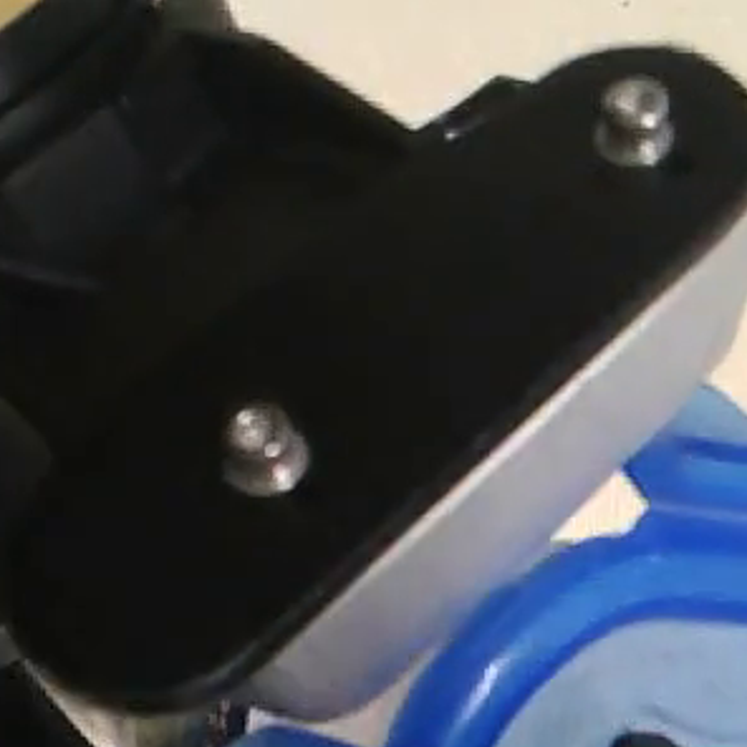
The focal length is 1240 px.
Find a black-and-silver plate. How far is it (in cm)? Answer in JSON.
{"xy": [397, 420], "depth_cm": 9.2}
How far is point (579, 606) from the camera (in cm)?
11.6
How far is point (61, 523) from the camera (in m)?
0.095
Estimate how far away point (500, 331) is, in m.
0.094
